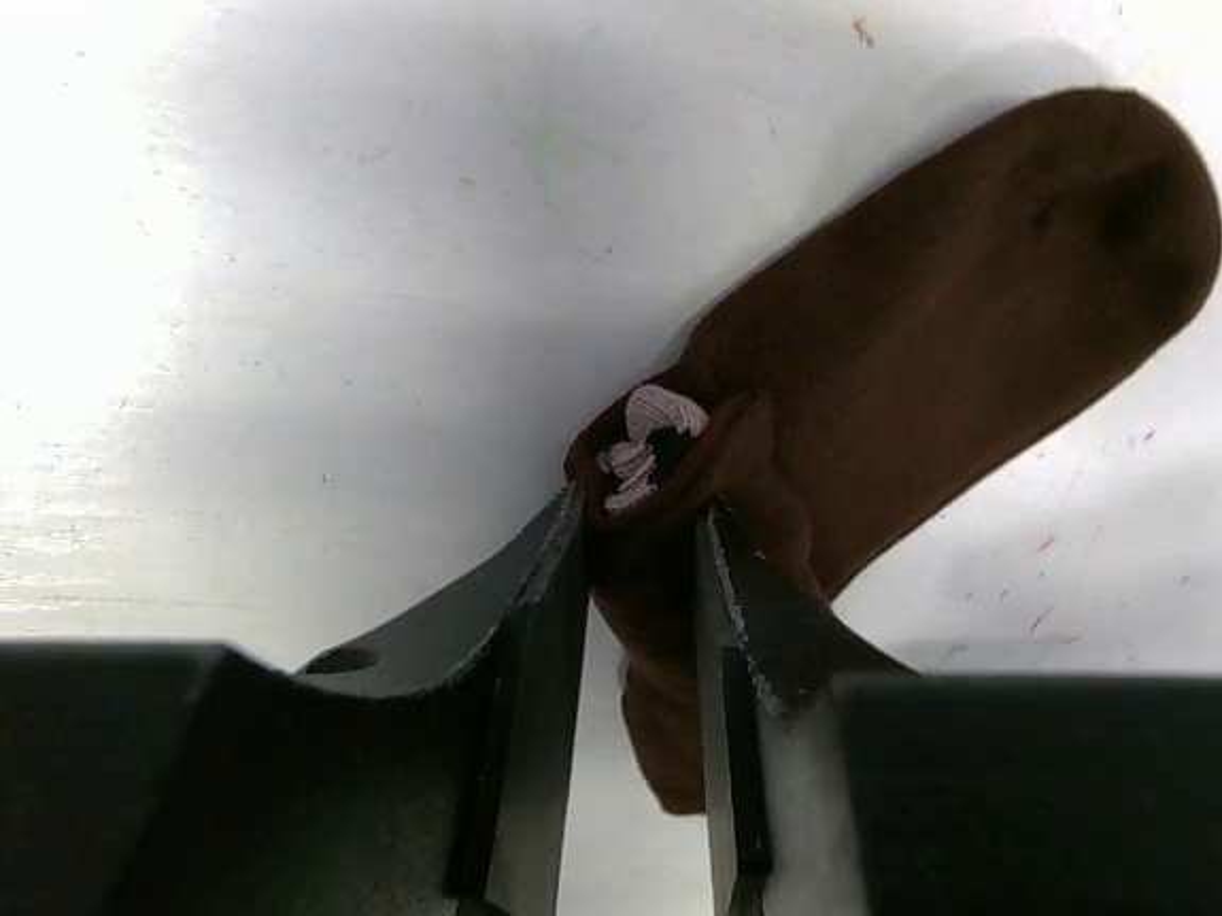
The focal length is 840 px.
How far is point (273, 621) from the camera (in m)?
0.15
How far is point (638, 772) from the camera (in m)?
0.20
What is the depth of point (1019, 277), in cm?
17.6
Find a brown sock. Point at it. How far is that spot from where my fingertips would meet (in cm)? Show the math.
Where the fingertips would meet: at (643, 510), depth ≈ 14.9 cm
Brown sock: at (957, 315), depth ≈ 17.4 cm
Forward = object depth - fingertip depth = 17.4 - 14.9 = 2.5 cm
Right of the fingertips ≈ 6.5 cm
Down from the fingertips ≈ -3.8 cm
Straight-line distance = √(forward² + right² + down²) = √(2.5² + 6.5² + (-3.8)²) = 7.9 cm
